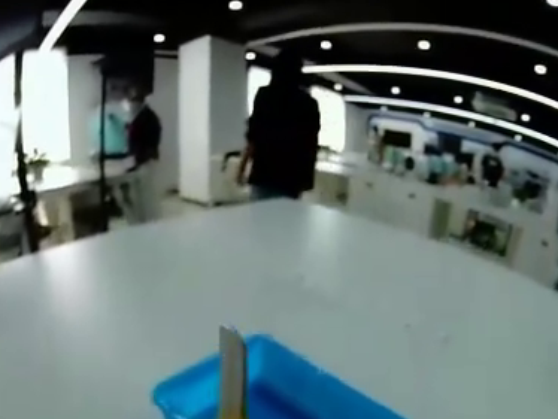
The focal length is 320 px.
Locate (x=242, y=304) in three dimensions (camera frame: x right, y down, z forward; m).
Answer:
(-0.051, 0.135, 0.430)

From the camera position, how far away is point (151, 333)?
0.34 meters

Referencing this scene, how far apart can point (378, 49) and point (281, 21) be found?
1452 mm

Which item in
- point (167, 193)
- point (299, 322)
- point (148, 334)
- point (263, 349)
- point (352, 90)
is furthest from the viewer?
point (352, 90)

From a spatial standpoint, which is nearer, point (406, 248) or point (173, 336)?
point (173, 336)

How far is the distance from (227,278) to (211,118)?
3.29 m

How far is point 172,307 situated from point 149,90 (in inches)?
65.34

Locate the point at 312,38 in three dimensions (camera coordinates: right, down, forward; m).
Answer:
(0.541, -2.416, 3.929)

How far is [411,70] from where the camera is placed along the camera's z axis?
3983mm

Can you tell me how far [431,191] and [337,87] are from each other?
3969mm

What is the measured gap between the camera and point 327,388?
0.23 metres

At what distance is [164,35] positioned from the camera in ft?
11.58

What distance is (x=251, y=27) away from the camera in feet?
11.60

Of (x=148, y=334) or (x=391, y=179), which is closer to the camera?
(x=148, y=334)

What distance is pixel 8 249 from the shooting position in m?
1.56

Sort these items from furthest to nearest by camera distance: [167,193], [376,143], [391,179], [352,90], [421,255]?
[352,90]
[376,143]
[167,193]
[391,179]
[421,255]

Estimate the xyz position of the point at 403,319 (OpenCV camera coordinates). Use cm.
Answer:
(19.3, 15.4, 42.9)

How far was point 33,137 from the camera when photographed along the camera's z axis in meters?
2.90

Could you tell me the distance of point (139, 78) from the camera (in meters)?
1.64

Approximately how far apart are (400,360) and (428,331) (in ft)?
0.32

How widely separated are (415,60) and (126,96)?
3914mm

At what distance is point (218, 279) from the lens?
50.3 centimetres
